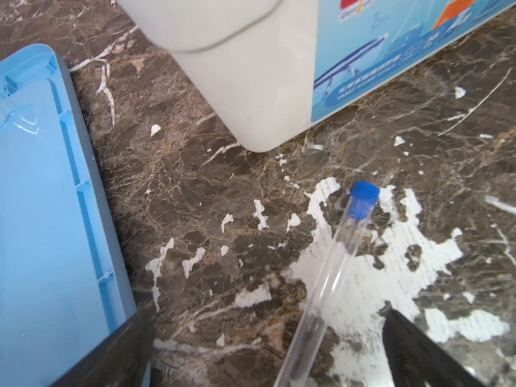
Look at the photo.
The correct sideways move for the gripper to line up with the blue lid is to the left.
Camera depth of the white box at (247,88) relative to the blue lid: closer.
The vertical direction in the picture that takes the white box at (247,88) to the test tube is down.
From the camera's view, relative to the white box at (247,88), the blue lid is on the left.
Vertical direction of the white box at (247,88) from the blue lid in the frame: up
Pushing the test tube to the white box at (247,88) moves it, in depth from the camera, closer
